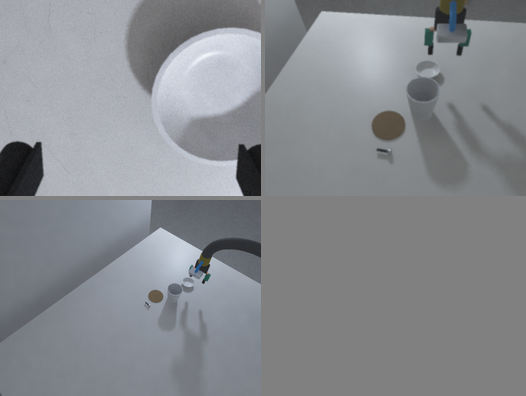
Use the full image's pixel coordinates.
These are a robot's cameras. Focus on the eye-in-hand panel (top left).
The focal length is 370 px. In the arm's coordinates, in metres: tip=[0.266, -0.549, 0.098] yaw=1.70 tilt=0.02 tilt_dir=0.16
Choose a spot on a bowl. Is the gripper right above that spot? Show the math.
Bowl: pixel (226, 95)
Spot straight below the gripper: (140, 74)
Gap right in the image ≈ 0.048 m
Gap up in the image ≈ -0.010 m
Image right, in the arm's axes = (cos(yaw), sin(yaw)) = (cos(1.70), sin(1.70)) = (-0.129, 0.992)
Image up, in the arm's axes = (-sin(yaw), cos(yaw)) = (-0.992, -0.129)
Move = gap right × image right + gap up × image up = 0.048 × (-0.129, 0.992) + (-0.010) × (-0.992, -0.129) = (0.004, 0.049) m
New position = tip + move = (0.266, -0.549) + (0.004, 0.049) = (0.270, -0.500) m
Distance to move = √(0.004² + 0.049²) = 0.049 m
Lined up (within 0.02 m)? 0.049 ≥ 0.02, so no
